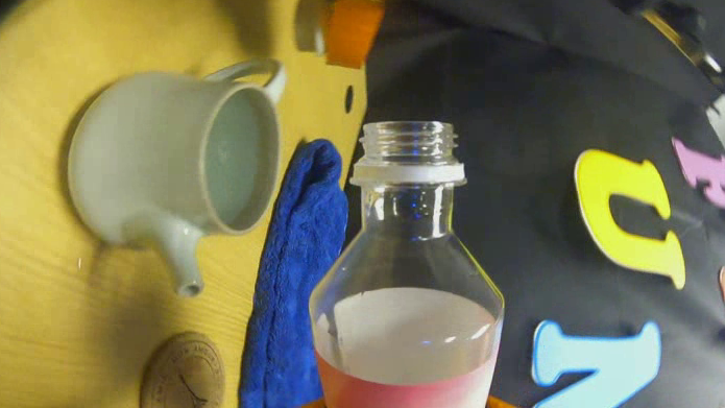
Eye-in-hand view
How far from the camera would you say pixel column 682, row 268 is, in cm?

49.4 cm.

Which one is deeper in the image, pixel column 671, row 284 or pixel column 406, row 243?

Pixel column 671, row 284.

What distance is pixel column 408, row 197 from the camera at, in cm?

8.6 cm.

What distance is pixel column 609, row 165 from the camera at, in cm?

62.3 cm.

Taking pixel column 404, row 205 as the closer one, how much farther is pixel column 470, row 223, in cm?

47.2 cm.

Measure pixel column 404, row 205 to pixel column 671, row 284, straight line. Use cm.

76.6 cm.

